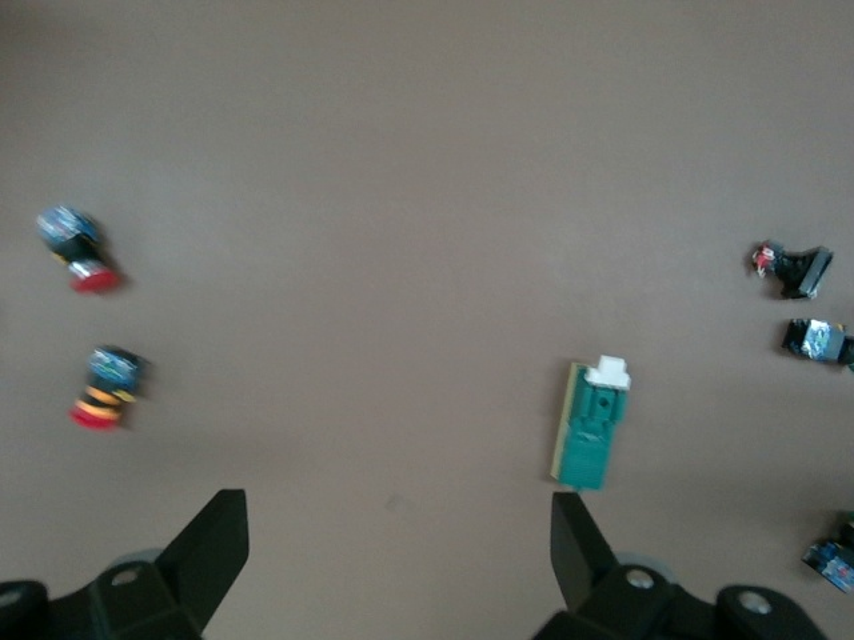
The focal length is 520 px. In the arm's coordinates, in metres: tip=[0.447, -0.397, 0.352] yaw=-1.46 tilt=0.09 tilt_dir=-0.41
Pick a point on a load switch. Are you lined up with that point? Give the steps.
Load switch: pixel (593, 427)
Spot straight below the gripper: (405, 385)
Offset right in the image ≈ 0.181 m
Offset up in the image ≈ -0.041 m
Image right, in the arm's axes = (cos(yaw), sin(yaw)) = (cos(-1.46), sin(-1.46)) = (0.111, -0.994)
Image up, in the arm's axes = (-sin(yaw), cos(yaw)) = (0.994, 0.111)
Move = offset right × image right + offset up × image up = 0.181 × (0.111, -0.994) + (-0.041) × (0.994, 0.111) = (-0.021, -0.184) m
New position = tip + move = (0.447, -0.397) + (-0.021, -0.184) = (0.426, -0.581) m
Length of the move = √((-0.021)² + (-0.184)²) = 0.185 m
Lined up (within 0.02 m)? 0.185 ≥ 0.02, so no
